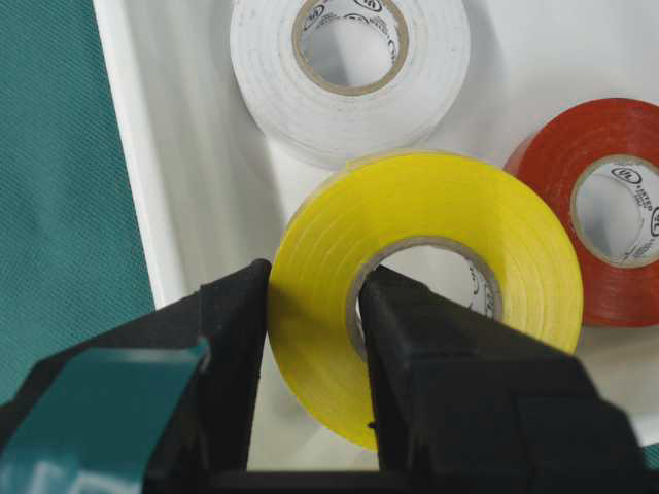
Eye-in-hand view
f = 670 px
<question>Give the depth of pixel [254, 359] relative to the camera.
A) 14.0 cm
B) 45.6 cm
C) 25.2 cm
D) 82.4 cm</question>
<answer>A</answer>
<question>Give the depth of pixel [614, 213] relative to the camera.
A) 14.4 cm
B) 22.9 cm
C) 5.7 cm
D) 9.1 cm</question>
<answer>B</answer>
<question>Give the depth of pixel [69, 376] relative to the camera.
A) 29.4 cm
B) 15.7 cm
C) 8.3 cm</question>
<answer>C</answer>
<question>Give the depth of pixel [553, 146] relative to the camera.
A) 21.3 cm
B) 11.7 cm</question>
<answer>A</answer>
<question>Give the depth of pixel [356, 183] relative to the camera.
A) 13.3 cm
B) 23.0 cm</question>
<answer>A</answer>
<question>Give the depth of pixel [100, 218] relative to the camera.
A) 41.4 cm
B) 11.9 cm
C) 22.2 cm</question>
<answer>C</answer>
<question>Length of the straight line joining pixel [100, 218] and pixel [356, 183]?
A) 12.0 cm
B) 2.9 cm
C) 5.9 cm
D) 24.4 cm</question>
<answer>A</answer>
